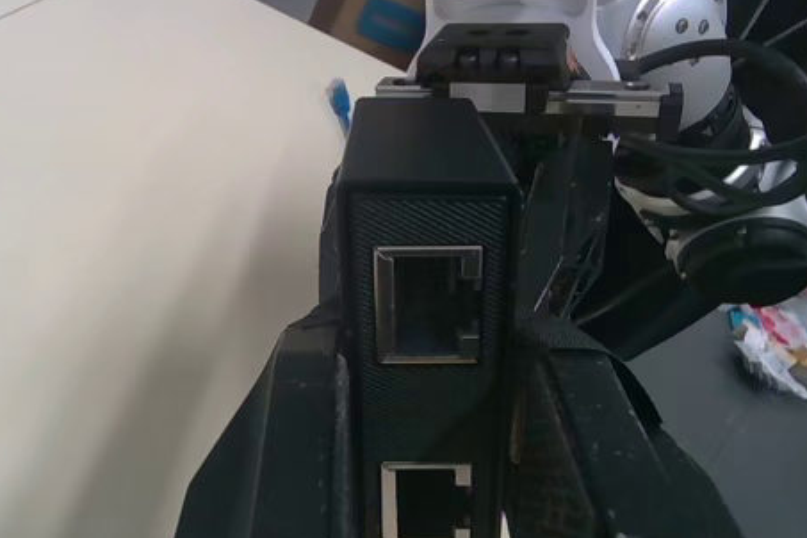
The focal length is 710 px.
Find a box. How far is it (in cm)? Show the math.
Pixel: (426, 334)
Endpoints: (346, 342), (508, 342)
Span in pixels = 508 − 346 = 162 px
Actual span ≈ 1.9 cm
Depth = focal length × actual span ÷ span in pixels = 710 × 1.9 ÷ 162 = 8.3 cm
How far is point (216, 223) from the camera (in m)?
0.366
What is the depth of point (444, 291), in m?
0.081
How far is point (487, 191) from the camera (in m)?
0.079
